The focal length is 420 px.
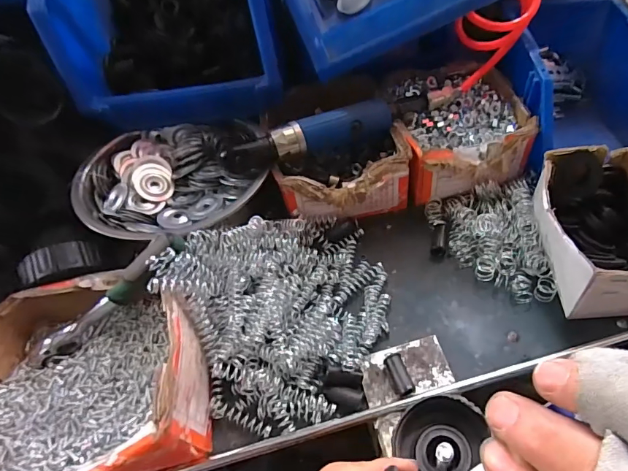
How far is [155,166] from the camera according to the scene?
0.467 metres

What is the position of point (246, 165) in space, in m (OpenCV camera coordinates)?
(-0.061, -0.067, 0.422)

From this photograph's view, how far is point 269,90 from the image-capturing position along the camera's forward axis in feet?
1.483

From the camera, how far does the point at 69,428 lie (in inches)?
13.42

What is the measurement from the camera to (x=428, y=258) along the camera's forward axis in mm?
424

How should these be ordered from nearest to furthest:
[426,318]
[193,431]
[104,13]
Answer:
1. [193,431]
2. [426,318]
3. [104,13]

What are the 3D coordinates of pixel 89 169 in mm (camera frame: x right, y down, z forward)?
(-217, -66, 461)

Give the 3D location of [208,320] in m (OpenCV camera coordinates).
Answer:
(-0.083, 0.070, 0.363)

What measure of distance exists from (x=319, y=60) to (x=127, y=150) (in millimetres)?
225

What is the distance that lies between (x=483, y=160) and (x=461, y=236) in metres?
0.085

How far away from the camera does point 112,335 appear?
0.382 metres

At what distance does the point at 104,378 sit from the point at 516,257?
0.371m

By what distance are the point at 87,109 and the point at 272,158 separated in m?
0.185

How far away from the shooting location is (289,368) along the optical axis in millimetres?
352

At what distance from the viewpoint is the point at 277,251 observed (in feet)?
1.334

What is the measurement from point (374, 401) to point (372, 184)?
0.668 ft

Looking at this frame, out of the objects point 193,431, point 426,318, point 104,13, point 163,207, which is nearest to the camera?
point 193,431

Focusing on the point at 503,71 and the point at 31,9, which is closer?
the point at 31,9

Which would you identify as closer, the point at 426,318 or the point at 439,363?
the point at 439,363

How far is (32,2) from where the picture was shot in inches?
16.07

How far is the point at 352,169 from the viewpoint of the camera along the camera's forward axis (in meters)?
0.469

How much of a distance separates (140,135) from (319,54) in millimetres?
220

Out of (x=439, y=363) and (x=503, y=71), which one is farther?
(x=503, y=71)
